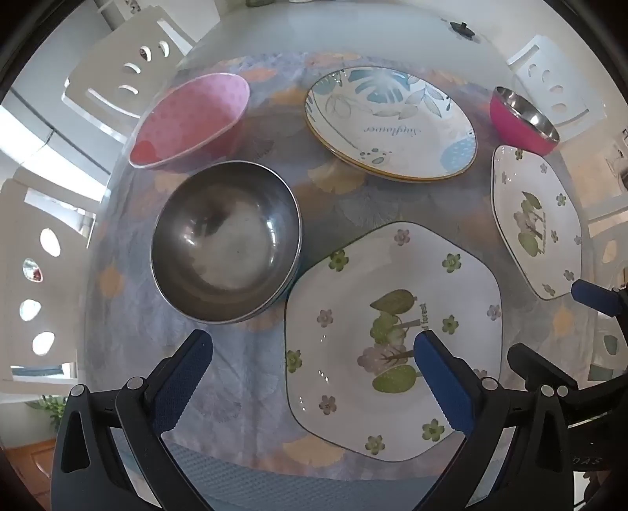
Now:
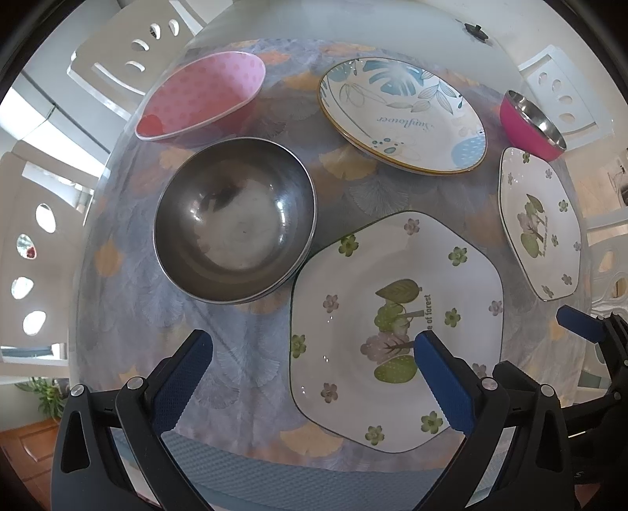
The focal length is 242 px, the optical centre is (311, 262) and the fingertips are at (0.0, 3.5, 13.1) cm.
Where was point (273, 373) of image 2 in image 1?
[273, 387]
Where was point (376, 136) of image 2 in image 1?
[363, 147]
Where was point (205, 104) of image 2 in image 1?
[195, 127]
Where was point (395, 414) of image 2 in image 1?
[395, 423]
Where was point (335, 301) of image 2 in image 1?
[329, 316]
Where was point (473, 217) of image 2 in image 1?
[467, 221]
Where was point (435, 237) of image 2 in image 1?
[426, 245]
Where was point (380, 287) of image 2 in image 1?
[374, 300]
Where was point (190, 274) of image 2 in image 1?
[187, 296]
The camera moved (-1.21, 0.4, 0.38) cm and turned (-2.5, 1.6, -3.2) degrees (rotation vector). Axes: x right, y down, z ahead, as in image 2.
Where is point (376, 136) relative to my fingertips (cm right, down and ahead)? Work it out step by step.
Match in image 1: (363, 147)
Lens distortion: too large to triangulate
Depth by eye ≈ 22.1 cm
Right of the camera ≈ 6.8 cm
Down from the camera ≈ -13.1 cm
From the fingertips = (right, down, depth) − fingertips = (6.8, -13.1, 22.1) − (0.0, 3.5, 13.1) = (6.8, -16.6, 9.0) cm
If I closed now, would that point be between the fingertips? no
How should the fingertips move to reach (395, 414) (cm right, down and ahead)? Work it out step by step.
Match in image 1: (395, 423)
Lens distortion: too large to triangulate
Depth by eye ≈ 16.2 cm
Right of the camera ≈ 7.0 cm
Down from the camera ≈ 12.6 cm
From the fingertips = (right, down, depth) − fingertips = (7.0, 12.6, 16.2) − (0.0, 3.5, 13.1) = (7.0, 9.1, 3.1) cm
If I closed now, would that point be between the fingertips? no
